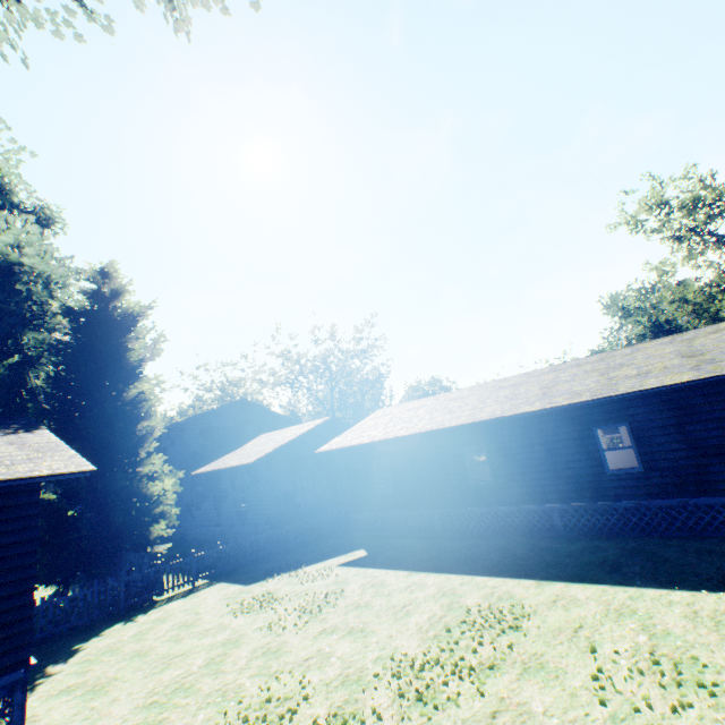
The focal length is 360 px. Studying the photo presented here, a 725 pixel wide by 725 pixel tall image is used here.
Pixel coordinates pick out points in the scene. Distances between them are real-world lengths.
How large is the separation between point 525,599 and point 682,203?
1161 inches

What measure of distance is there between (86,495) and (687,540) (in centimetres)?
2085

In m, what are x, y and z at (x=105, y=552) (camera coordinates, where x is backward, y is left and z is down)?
(-15.21, 10.77, 7.96)

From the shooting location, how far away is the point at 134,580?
12953mm

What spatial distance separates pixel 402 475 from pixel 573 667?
11.5 meters

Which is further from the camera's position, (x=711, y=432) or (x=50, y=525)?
(x=50, y=525)

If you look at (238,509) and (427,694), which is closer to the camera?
(427,694)

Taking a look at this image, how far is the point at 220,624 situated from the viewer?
33.1ft

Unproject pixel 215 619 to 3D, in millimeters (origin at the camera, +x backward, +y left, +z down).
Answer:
(-10570, 4278, 7482)

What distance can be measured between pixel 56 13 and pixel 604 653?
829 inches

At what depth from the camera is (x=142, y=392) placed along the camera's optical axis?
17.5 m

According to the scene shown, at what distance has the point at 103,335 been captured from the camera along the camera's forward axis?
57.8 feet

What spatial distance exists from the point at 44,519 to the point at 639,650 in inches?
766

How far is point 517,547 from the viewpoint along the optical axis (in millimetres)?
12578

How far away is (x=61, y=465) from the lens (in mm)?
7367

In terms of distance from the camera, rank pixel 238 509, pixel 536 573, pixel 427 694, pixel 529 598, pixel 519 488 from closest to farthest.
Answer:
pixel 427 694 < pixel 529 598 < pixel 536 573 < pixel 519 488 < pixel 238 509

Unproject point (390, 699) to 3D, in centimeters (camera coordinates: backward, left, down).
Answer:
(-593, -45, 551)

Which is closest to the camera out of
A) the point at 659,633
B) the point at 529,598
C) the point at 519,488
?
the point at 659,633

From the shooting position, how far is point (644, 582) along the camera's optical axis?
8508 millimetres

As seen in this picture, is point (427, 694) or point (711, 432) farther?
point (711, 432)

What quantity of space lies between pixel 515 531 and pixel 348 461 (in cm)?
868

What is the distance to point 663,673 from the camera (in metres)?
5.47

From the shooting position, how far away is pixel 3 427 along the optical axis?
9930 mm
